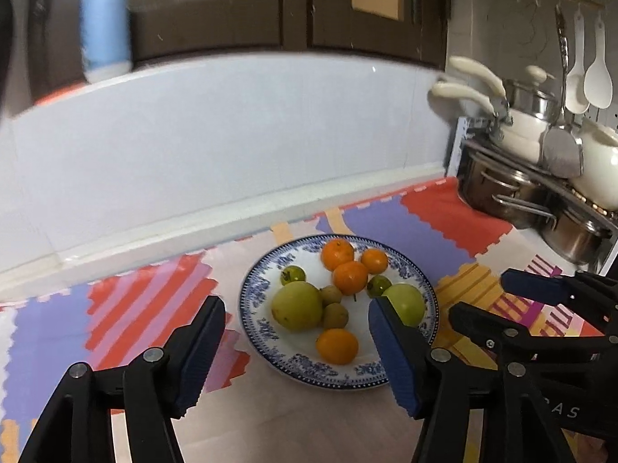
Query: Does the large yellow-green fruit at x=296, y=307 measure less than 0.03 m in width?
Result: No.
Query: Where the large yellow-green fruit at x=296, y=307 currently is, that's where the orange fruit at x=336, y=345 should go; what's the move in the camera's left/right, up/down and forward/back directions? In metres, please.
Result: Left 0.035 m / up 0.031 m / forward 0.019 m.
